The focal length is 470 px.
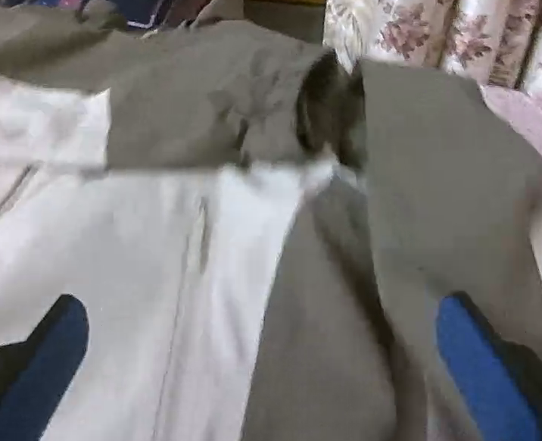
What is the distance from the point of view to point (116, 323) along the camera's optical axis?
0.761 ft

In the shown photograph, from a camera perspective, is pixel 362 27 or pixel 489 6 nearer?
pixel 489 6

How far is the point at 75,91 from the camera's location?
361mm

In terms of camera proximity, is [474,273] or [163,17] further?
[163,17]

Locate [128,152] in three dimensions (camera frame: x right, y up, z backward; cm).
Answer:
(-9.8, 4.5, -30.8)

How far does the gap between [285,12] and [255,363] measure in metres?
2.41

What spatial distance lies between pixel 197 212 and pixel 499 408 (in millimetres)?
231

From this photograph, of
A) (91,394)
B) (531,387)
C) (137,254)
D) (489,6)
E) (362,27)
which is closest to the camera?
(531,387)

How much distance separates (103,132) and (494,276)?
274 mm

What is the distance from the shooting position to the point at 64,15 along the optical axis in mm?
404

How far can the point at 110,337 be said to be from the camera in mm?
227

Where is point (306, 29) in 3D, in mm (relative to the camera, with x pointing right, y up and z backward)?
(186, 951, -2199)

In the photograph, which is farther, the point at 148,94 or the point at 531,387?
the point at 148,94

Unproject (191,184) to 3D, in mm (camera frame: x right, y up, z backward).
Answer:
(-51, 23, -297)

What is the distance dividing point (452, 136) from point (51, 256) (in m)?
0.24

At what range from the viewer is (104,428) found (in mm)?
199

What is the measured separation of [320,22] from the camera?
2.27 m

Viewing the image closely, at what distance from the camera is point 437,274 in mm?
218

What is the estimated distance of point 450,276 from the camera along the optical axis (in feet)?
0.71

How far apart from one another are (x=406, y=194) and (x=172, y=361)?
0.491 ft

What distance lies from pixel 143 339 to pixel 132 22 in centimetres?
114.9

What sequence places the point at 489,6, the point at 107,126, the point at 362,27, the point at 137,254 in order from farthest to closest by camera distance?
1. the point at 362,27
2. the point at 489,6
3. the point at 107,126
4. the point at 137,254

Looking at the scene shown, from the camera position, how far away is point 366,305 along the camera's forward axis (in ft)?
0.76
